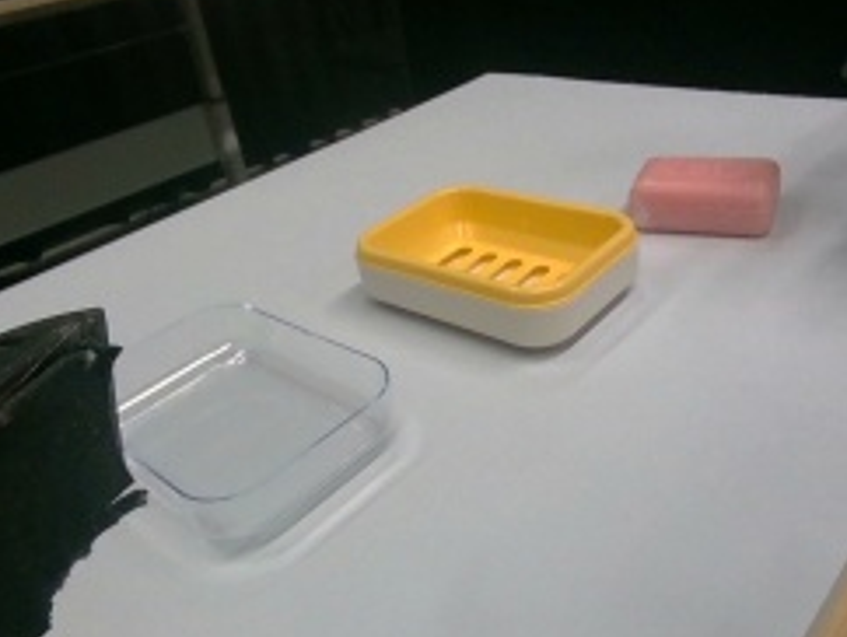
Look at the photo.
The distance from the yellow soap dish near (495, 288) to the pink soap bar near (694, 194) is 147 millimeters.
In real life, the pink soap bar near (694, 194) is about 76 millimeters long.
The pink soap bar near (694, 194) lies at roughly 415 millimeters from the camera.
